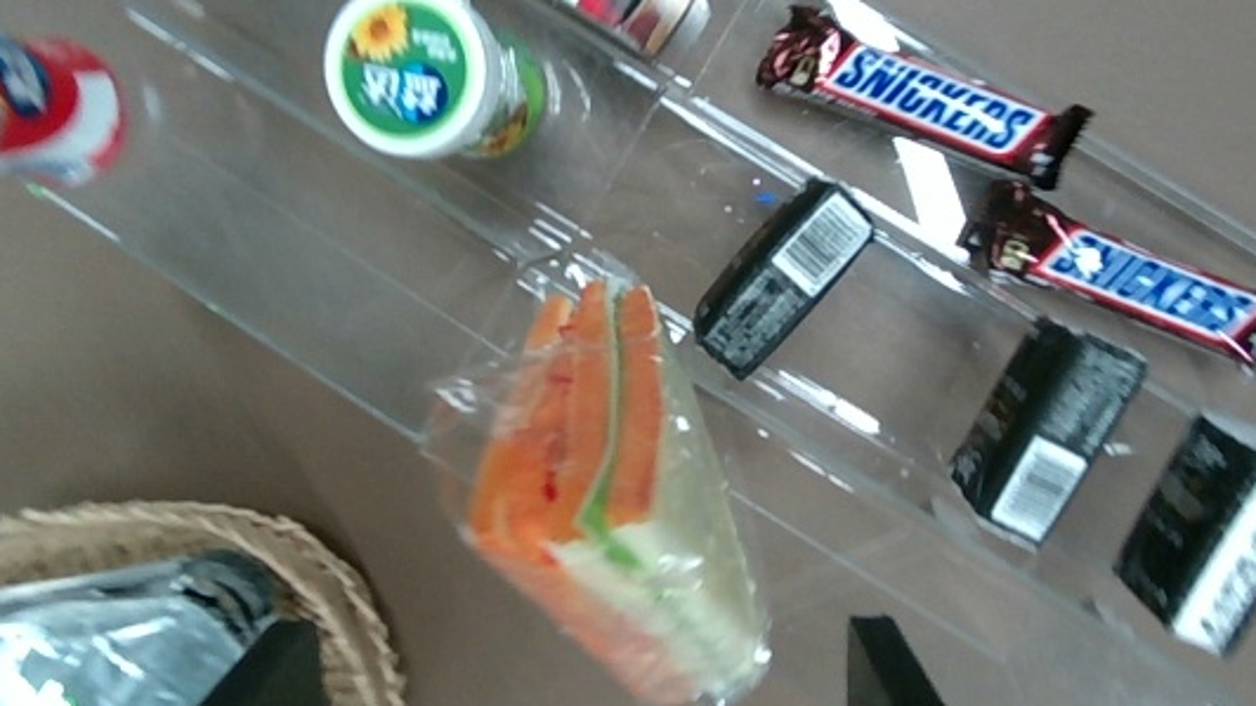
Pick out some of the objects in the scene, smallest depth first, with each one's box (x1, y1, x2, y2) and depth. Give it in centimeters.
1. Snickers chocolate bar: [951, 321, 1147, 543]; 30.6 cm
2. Snickers chocolate bar: [694, 179, 874, 380]; 31.1 cm
3. Snickers chocolate bar: [755, 5, 1091, 189]; 39.8 cm

